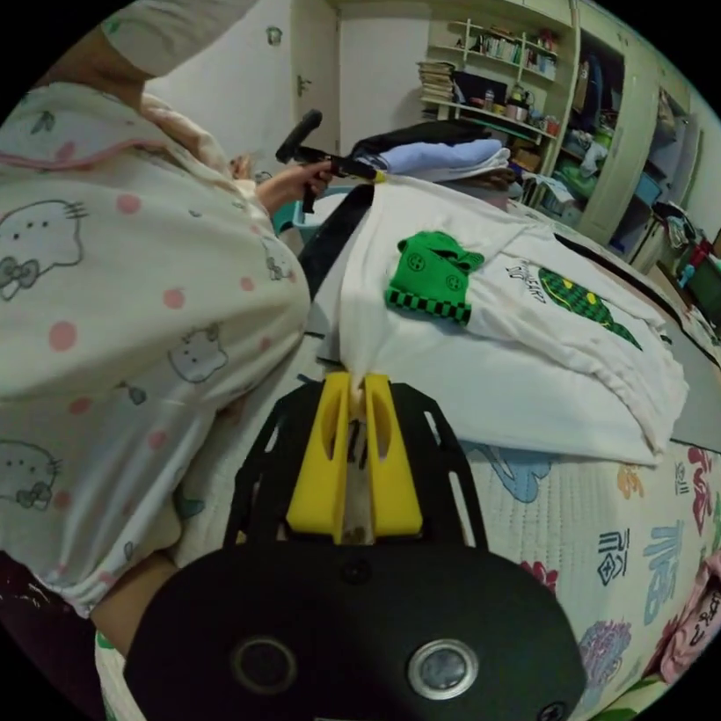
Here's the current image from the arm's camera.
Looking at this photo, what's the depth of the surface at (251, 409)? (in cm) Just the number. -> 35
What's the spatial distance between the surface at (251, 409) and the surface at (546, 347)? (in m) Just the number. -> 0.54
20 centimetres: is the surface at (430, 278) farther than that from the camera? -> Yes
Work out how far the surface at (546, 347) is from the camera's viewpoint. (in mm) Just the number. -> 409
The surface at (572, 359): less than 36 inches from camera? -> Yes
